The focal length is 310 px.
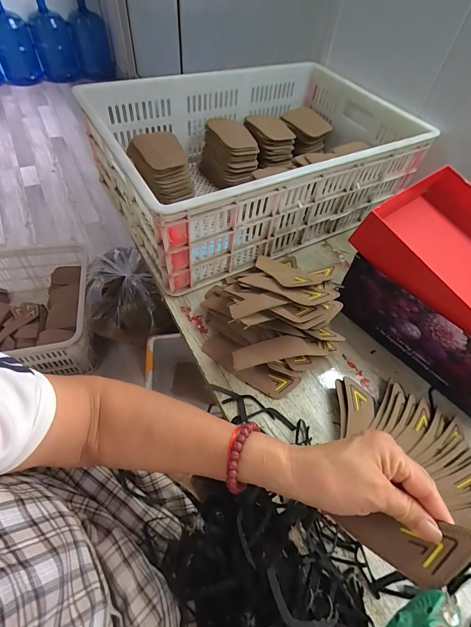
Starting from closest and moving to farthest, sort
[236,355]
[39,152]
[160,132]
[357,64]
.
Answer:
[236,355]
[160,132]
[357,64]
[39,152]

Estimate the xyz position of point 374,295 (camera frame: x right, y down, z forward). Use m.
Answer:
(0.219, -0.028, 0.492)

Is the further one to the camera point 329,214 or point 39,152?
point 39,152

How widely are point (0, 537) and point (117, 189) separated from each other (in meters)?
0.613

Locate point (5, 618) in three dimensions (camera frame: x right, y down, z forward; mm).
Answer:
(-103, 137, 141)

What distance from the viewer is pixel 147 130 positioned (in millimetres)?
737

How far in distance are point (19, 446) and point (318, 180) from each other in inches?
21.39

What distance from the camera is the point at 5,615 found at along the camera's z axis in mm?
142

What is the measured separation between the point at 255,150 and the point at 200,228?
37.0cm

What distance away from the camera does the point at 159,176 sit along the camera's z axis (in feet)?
2.197

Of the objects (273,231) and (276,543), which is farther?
(273,231)

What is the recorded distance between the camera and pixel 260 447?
0.256 metres

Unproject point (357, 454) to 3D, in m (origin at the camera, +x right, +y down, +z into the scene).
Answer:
(0.090, 0.105, 0.232)

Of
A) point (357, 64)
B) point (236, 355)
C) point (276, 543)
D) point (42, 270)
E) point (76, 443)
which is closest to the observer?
point (76, 443)

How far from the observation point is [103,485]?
0.371m

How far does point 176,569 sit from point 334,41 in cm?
112.5

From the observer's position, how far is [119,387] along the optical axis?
0.303 metres

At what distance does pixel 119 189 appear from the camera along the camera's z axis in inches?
25.19

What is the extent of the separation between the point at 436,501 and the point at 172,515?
0.290 m

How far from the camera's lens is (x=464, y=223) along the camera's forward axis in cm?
58.2

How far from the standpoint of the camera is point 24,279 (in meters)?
1.260

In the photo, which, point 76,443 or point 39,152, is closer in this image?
point 76,443

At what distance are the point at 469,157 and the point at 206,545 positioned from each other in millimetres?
1025
